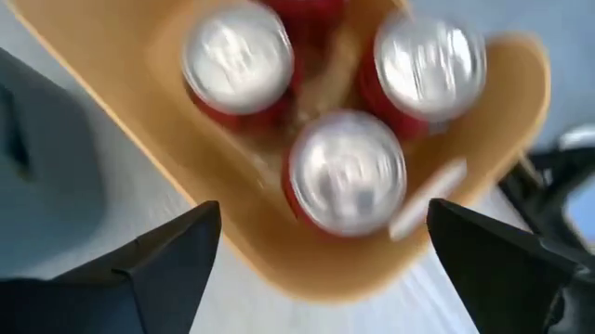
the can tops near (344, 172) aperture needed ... 2.5 inches
